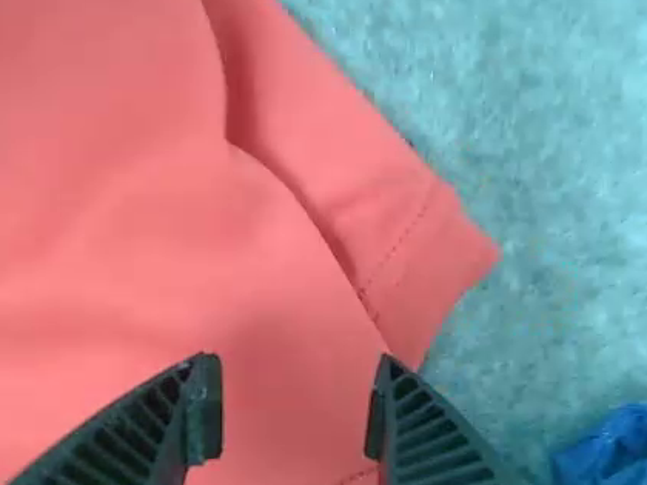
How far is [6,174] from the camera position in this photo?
142 millimetres

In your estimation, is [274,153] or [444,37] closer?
[274,153]

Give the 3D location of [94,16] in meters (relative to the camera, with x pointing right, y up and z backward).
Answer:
(-0.049, 0.049, -0.147)

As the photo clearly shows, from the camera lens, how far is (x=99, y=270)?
146 millimetres

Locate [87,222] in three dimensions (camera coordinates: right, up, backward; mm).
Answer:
(-51, 4, -146)

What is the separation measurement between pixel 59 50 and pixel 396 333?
0.105 metres

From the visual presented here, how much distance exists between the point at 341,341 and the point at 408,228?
3.5 cm

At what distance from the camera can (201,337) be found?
156 millimetres

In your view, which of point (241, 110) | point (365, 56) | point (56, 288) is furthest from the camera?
point (365, 56)

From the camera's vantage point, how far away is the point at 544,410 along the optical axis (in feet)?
0.715

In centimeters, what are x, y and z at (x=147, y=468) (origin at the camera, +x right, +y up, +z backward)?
(-2.5, -3.2, -9.5)

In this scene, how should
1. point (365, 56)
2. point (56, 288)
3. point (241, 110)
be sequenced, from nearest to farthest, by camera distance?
point (56, 288) < point (241, 110) < point (365, 56)

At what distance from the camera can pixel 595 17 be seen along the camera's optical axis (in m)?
0.216

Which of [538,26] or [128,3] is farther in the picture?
[538,26]

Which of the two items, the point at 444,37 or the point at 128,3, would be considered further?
the point at 444,37

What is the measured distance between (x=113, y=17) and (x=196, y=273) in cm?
5.8

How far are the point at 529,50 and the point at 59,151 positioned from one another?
137mm

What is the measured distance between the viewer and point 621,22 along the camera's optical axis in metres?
0.219

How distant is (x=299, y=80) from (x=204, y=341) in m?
0.070

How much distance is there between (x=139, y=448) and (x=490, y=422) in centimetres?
13.8

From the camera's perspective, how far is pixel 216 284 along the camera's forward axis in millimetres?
154

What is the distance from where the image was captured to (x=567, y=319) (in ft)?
0.718

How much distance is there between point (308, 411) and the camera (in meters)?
0.173
